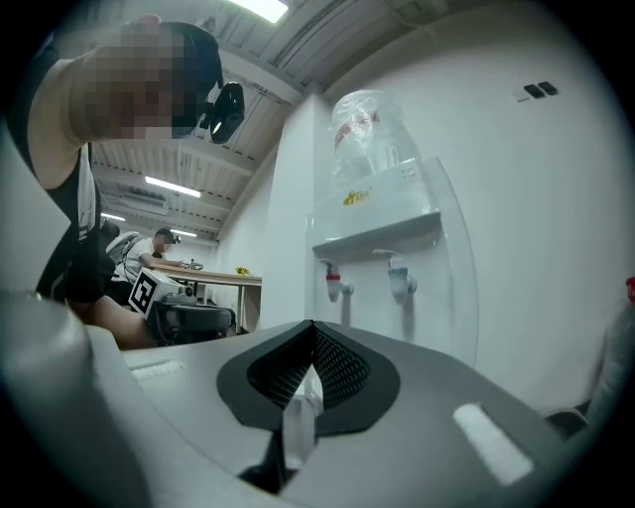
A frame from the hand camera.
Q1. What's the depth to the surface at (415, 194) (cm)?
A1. About 19.2 cm.

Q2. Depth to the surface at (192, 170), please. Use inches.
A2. About 101.1 in.

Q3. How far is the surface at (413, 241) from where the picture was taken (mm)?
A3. About 211 mm.

